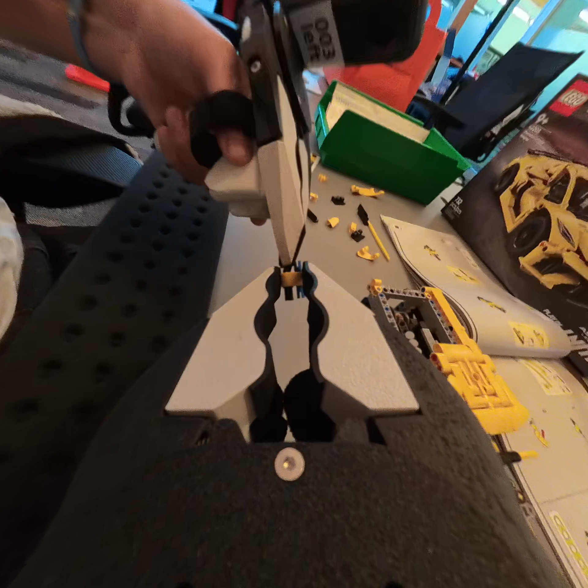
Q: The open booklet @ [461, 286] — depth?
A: About 353 mm.
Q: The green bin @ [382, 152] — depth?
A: About 460 mm.
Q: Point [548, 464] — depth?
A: About 235 mm.
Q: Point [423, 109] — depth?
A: About 1876 mm.
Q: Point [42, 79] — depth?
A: About 1462 mm.
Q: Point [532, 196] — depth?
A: About 415 mm.
